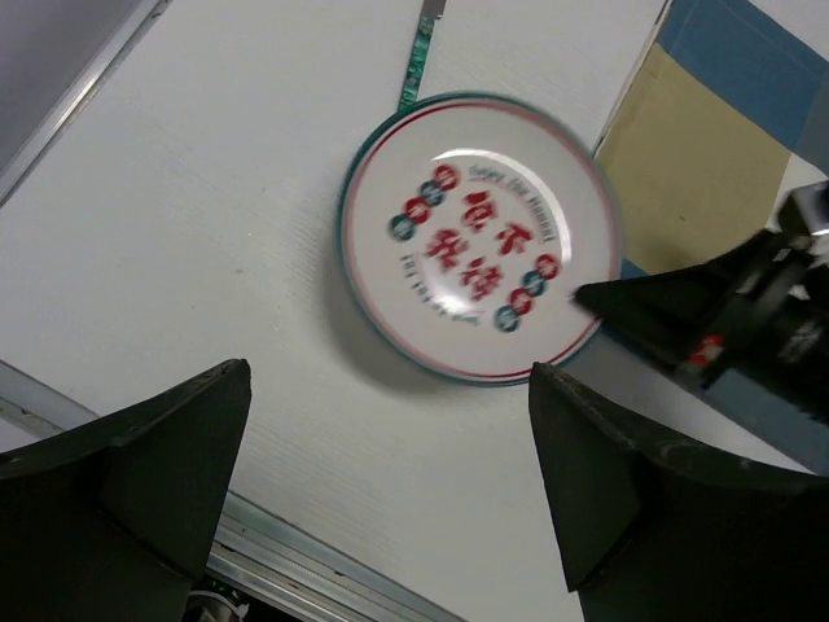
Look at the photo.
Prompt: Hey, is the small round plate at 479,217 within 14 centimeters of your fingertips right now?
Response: No

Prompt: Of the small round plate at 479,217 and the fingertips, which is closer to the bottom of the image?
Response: The fingertips

